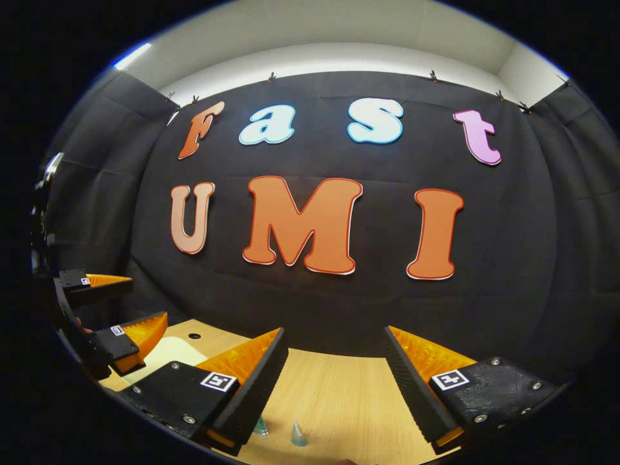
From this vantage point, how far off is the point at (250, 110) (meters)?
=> about 0.672 meters
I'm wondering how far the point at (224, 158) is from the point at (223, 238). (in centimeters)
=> about 32.4 centimeters
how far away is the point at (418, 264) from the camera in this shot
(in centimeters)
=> about 50.6 centimeters
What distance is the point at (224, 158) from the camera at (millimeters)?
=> about 685 millimeters
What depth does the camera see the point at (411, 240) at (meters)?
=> about 0.511 meters
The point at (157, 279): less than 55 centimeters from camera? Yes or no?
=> no
